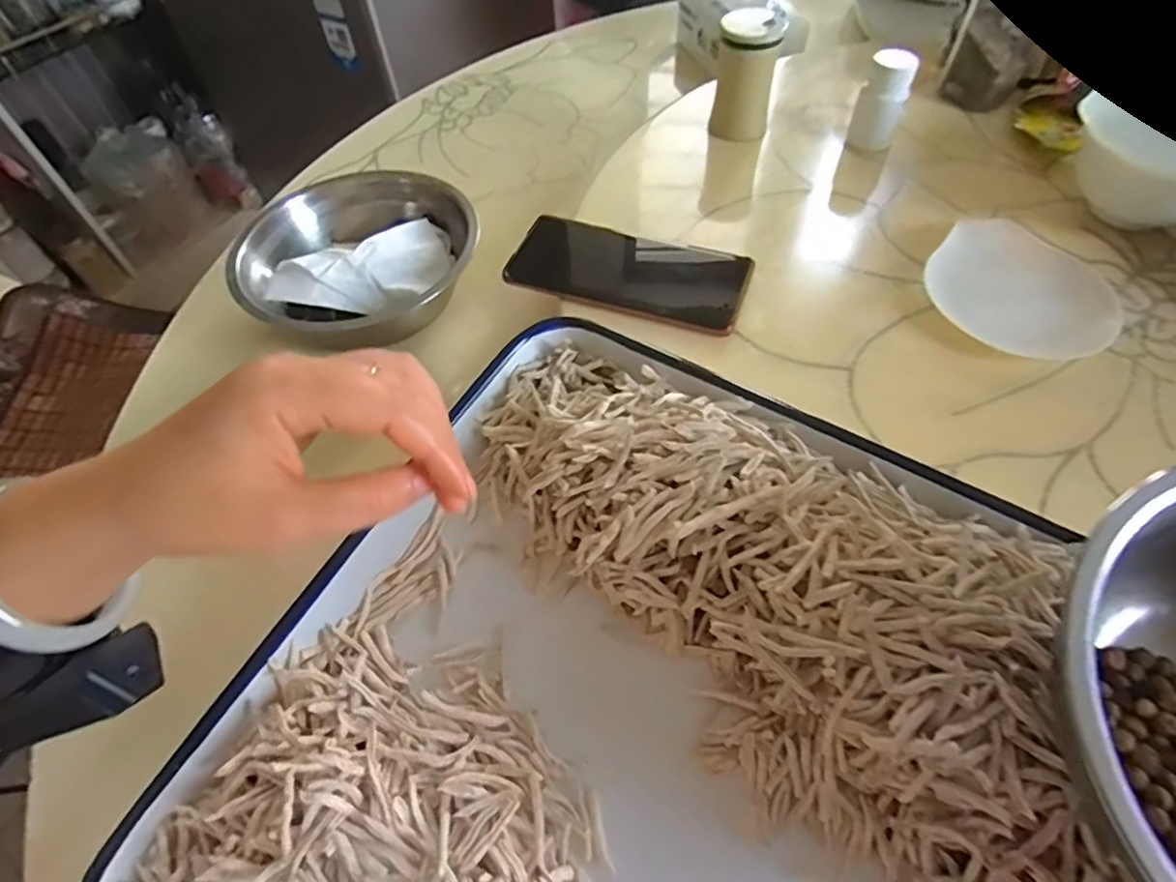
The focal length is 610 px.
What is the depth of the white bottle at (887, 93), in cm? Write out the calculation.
Edges: (900, 47), (862, 152)
Actual size ~ 8.8 cm
Apparent size = sqrt((900 - 862)**2 + (152 - 47)**2) = 112 px
Distance = focal length * actual size / apparent size = 610 * 8.8 / 112 = 47.9 cm
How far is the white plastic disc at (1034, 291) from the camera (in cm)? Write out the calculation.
Edges: (937, 247), (1109, 346)
Actual size ~ 13.0 cm
Apparent size = sqrt((1109 - 937)**2 + (346 - 247)**2) = 198 px
Distance = focal length * actual size / apparent size = 610 * 13.0 / 198 = 40.1 cm
